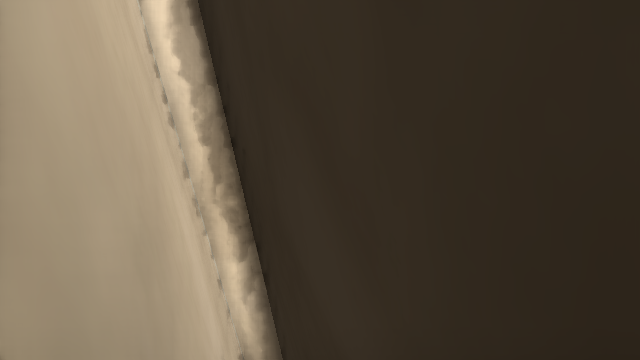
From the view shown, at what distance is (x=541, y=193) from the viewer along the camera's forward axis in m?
0.158

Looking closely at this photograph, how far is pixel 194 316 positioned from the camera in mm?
367

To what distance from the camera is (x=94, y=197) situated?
0.501ft

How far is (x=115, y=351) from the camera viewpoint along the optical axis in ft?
0.420

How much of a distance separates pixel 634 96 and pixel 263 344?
5.790 ft

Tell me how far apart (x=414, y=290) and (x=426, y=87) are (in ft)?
0.411

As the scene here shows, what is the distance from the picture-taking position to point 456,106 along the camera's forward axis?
19.4 cm

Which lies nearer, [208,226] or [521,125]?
[521,125]

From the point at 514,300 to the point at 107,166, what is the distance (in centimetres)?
14.7

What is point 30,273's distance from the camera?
0.087 m

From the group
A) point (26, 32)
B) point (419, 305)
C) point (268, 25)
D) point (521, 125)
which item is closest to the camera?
point (26, 32)

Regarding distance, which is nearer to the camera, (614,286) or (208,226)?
(614,286)

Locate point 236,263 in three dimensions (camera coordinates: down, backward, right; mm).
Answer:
(238, -1579, -238)

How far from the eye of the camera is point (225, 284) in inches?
63.19

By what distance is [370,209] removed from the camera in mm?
334

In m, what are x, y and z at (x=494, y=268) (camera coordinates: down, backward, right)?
(0.032, -0.199, 0.063)

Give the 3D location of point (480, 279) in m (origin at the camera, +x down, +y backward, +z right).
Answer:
(0.038, -0.213, 0.062)

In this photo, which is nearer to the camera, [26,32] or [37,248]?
[37,248]

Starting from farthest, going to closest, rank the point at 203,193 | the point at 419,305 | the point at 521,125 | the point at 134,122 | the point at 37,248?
the point at 203,193
the point at 134,122
the point at 419,305
the point at 521,125
the point at 37,248

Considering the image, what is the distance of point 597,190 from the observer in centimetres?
13.5

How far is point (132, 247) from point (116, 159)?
0.040 metres

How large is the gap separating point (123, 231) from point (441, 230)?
0.422ft

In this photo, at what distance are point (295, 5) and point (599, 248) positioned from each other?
286mm
